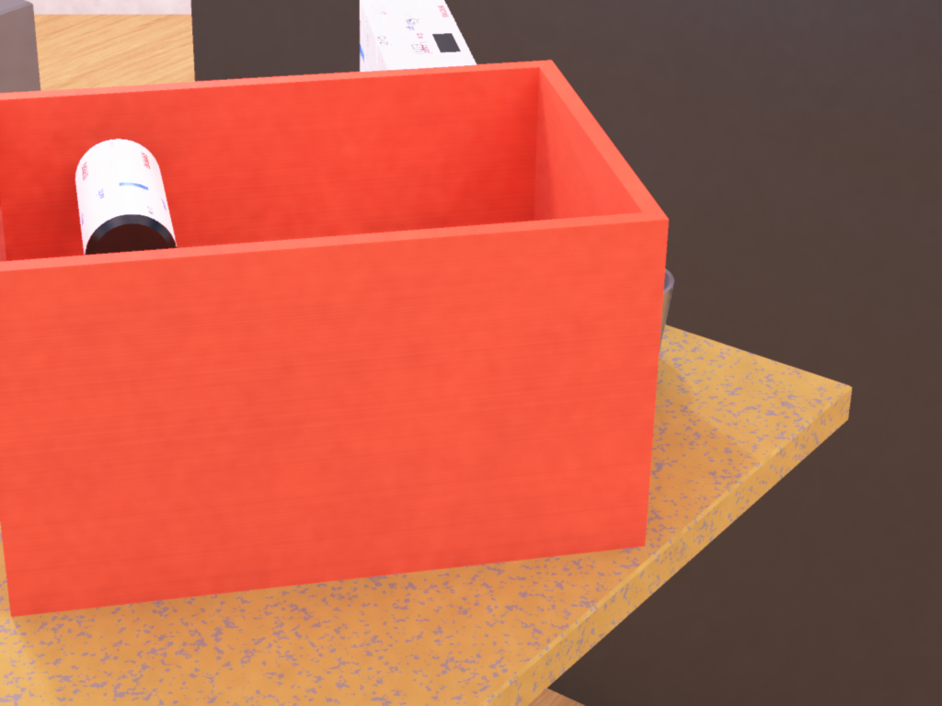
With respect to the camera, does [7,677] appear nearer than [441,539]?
Yes

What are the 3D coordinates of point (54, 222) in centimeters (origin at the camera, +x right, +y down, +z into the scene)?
(-27.2, -8.6, 130.1)

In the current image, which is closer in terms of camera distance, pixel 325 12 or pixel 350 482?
pixel 350 482

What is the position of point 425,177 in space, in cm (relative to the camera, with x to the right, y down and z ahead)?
(-3.1, -11.8, 134.4)

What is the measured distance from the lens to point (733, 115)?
1.77 meters

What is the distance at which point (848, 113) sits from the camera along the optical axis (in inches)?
67.10

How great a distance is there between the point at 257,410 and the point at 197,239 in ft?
0.82

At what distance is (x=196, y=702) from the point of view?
1.08 m

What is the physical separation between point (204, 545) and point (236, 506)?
3.2 centimetres

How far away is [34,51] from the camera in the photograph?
3147 mm

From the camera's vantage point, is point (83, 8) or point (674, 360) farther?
point (83, 8)

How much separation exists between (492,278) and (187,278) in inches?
6.66

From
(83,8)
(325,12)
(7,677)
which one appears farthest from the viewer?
(83,8)

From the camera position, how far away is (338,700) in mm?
1081

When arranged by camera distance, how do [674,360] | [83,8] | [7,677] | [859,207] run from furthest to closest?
[83,8] > [859,207] > [674,360] > [7,677]

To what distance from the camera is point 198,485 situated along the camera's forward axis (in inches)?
44.44

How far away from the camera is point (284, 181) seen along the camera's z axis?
1.32m

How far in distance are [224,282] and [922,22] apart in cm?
78.7

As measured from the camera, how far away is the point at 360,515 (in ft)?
3.81

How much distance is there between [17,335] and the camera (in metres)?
1.06

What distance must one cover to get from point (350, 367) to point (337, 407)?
2.7cm

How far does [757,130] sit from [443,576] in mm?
720

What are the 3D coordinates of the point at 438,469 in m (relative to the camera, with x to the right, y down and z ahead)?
(-0.019, 0.068, 1.159)
